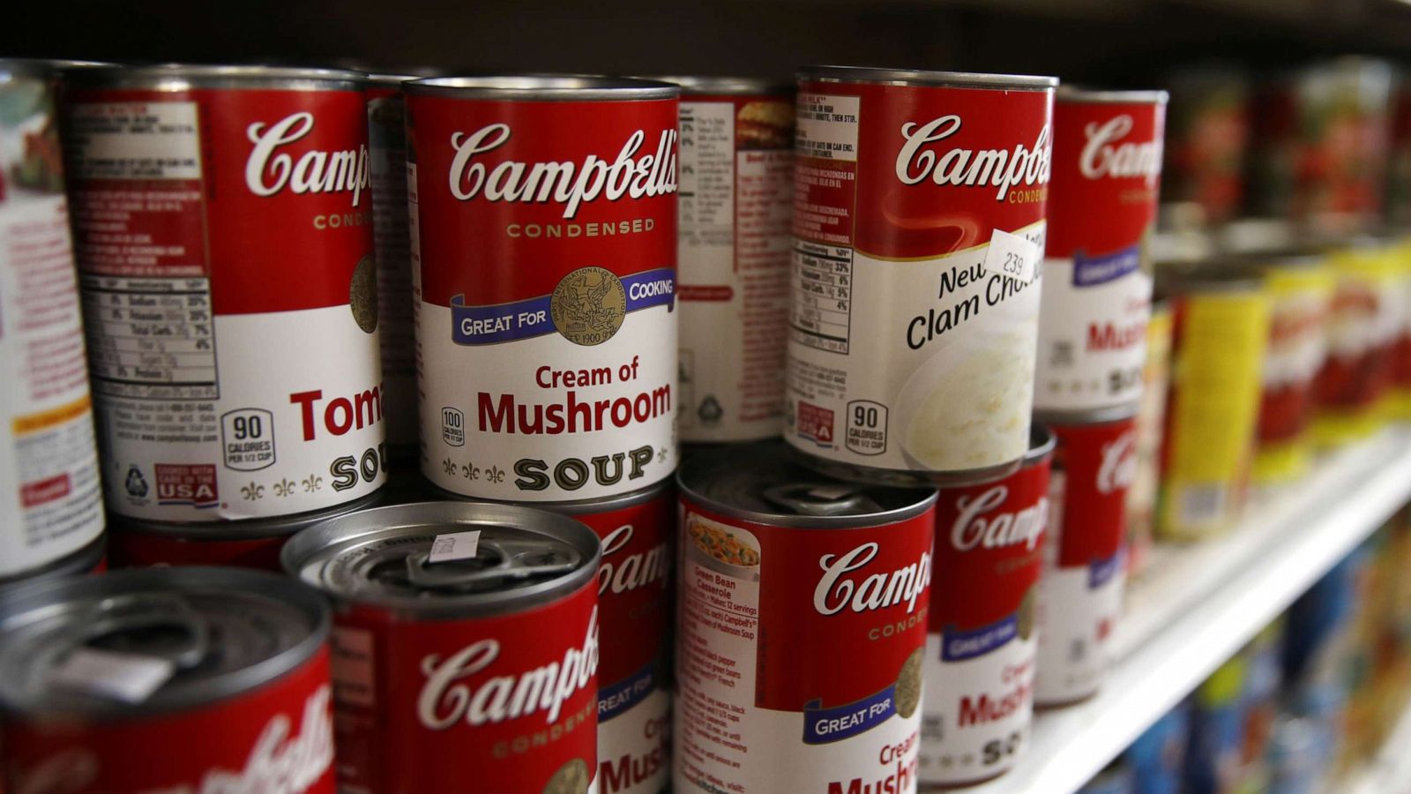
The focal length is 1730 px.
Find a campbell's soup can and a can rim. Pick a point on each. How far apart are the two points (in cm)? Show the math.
Campbell's soup can: at (229, 290), depth ≈ 36.1 cm
Can rim: at (427, 521), depth ≈ 38.9 cm
Difference across the image ≈ 6.2 cm
Depth difference = 38.9 − 36.1 = 2.8 cm
Straight-line distance = √(difference across the image² + depth difference²) = √(6.2² + 2.8²) = 6.8 cm
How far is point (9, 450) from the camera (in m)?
0.334
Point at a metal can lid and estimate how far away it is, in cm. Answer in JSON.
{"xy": [444, 587], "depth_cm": 35.9}
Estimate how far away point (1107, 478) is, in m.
0.504
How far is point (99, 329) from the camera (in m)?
0.363
